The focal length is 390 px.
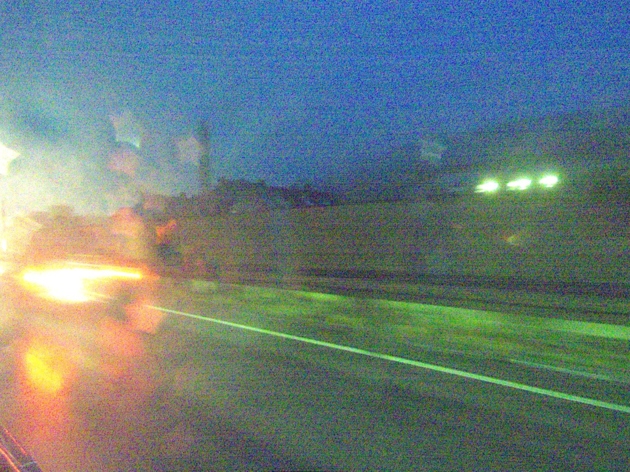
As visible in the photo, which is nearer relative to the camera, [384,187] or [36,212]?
[384,187]

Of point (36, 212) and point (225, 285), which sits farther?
point (36, 212)

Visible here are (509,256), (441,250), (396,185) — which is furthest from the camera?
(396,185)

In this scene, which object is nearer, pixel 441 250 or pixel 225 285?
pixel 441 250

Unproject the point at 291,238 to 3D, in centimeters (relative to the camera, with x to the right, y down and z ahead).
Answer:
(-55, 6, 900)

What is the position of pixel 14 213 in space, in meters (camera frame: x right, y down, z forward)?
(-17.98, -1.29, 23.15)

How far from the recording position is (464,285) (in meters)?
5.49

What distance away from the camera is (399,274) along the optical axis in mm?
7200

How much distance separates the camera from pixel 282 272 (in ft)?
30.2

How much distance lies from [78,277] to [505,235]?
679 cm

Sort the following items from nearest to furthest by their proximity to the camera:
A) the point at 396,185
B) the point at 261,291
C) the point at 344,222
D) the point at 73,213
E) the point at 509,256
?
the point at 509,256 < the point at 396,185 < the point at 344,222 < the point at 261,291 < the point at 73,213

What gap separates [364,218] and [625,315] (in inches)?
171

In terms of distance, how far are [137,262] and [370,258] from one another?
429cm

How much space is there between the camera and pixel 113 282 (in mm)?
6592

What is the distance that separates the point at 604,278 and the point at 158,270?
7.11m

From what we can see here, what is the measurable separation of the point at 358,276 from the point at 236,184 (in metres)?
61.0

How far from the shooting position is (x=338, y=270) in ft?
26.6

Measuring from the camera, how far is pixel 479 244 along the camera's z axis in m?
6.32

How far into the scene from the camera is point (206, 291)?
10.4m

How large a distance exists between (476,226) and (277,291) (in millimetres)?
4745

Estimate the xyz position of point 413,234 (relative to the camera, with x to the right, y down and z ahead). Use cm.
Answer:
(175, -2, 704)

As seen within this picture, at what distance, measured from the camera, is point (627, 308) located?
4.38 metres

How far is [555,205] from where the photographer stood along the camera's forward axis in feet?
18.5
